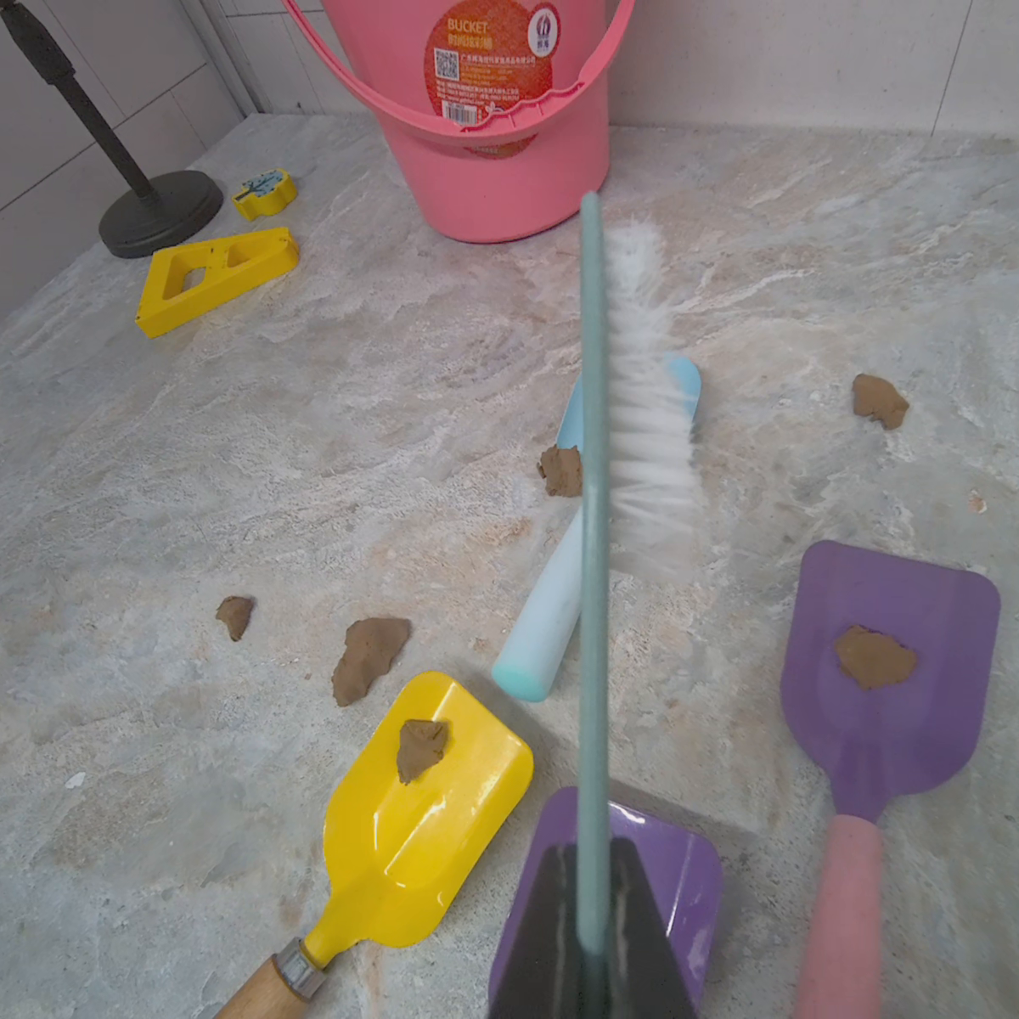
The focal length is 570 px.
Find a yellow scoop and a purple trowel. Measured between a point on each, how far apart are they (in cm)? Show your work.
Yellow scoop: pixel (408, 836), depth ≈ 22.7 cm
Purple trowel: pixel (890, 740), depth ≈ 21.5 cm
Gap in the image plane ≈ 18.9 cm
Depth gap = 22.7 - 21.5 = 1.2 cm
Total distance = √(gap in the image plane² + depth gap²) = √(18.9² + 1.2²) = 18.9 cm
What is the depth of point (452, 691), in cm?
24.2
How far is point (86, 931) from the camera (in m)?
0.24
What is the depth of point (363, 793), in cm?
23.4
